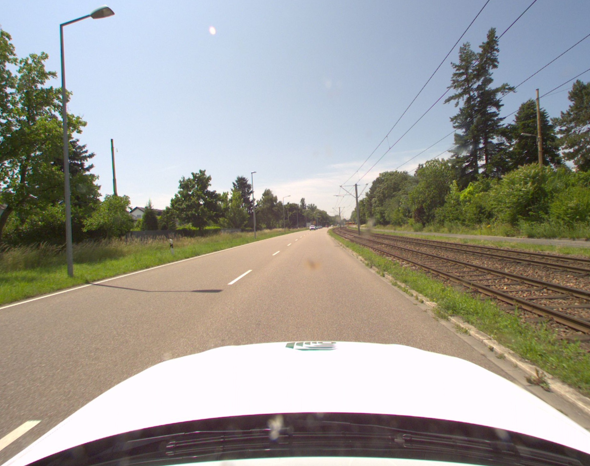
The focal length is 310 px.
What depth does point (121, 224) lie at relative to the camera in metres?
24.1

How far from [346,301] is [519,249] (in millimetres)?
12170

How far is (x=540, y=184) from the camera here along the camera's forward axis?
23699 millimetres

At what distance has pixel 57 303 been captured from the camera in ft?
23.5

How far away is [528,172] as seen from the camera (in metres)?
23.1

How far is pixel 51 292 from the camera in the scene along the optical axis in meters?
8.46

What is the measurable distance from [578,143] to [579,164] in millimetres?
2516

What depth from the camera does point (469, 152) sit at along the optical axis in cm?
4505

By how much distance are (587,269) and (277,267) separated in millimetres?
9477

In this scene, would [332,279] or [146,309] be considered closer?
[146,309]

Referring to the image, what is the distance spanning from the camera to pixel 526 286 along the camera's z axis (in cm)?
725

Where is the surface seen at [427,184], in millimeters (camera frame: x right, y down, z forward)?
(20801, -7525, 47636)

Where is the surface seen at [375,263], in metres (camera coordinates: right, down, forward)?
(3.00, 1.08, 11.34)

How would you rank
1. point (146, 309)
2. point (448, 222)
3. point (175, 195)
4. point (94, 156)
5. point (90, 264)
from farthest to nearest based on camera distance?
point (175, 195), point (448, 222), point (94, 156), point (90, 264), point (146, 309)

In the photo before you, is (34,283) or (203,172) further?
(203,172)

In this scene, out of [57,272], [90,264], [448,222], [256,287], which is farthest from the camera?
[448,222]

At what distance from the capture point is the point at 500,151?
42.0 metres

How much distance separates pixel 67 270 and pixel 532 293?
14109 mm

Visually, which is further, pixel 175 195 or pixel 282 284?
pixel 175 195

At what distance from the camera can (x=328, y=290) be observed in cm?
746

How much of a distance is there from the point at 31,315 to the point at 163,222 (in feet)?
157

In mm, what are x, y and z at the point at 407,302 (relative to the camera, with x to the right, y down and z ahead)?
(2266, 1380, 6184)

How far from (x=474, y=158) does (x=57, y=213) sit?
49.2 meters
